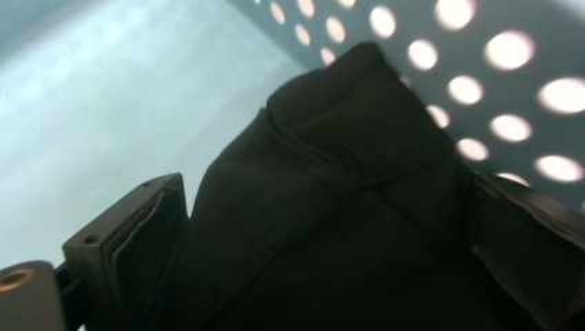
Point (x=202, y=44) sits 145 mm from the camera.
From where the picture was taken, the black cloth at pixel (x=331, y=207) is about 77 mm away.
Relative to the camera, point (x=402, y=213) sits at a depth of 79 mm.
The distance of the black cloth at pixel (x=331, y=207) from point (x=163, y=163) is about 85 mm.
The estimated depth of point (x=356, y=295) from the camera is 71 mm.
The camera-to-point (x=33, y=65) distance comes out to 141 mm.
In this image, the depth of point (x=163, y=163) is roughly 129 mm.
